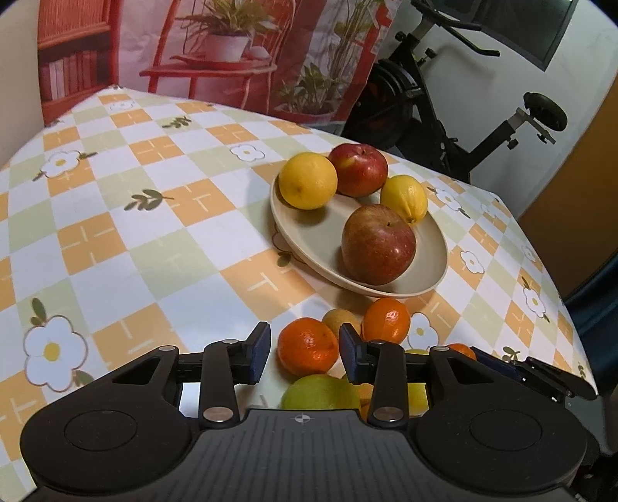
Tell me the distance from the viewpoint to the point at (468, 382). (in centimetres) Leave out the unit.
7.7

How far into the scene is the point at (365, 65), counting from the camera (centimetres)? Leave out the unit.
101.6

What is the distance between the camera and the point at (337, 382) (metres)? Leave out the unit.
0.151

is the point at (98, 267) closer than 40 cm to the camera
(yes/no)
Yes.

